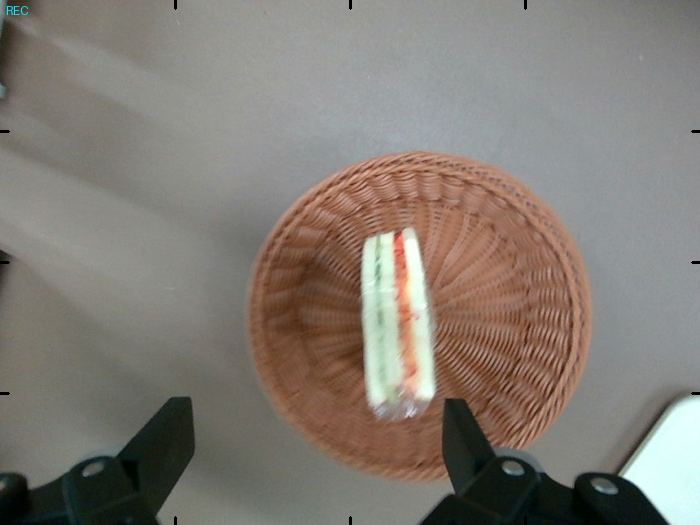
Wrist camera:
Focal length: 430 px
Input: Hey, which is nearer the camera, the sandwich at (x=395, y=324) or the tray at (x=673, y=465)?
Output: The closer one is the sandwich.
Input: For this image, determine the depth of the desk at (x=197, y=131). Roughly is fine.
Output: Somewhere near 402 mm.
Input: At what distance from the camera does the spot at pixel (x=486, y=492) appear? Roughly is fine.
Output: Depth: 94 mm.
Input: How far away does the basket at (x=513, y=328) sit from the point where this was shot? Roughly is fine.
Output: Around 394 mm.
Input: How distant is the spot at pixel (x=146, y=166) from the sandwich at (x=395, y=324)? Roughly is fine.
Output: Approximately 288 mm.
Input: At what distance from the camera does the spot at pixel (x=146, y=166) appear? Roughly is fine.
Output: Roughly 412 mm.
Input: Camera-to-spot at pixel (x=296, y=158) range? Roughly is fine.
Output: It's 398 mm away.
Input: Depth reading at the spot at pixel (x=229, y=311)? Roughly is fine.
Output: Roughly 429 mm.
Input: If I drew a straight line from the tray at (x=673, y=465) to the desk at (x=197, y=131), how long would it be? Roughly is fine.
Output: Around 565 mm, point to point.
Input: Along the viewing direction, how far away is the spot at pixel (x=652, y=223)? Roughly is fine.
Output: That's 382 mm.
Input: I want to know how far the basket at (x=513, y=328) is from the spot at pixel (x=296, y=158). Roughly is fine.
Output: About 258 mm, straight-line.
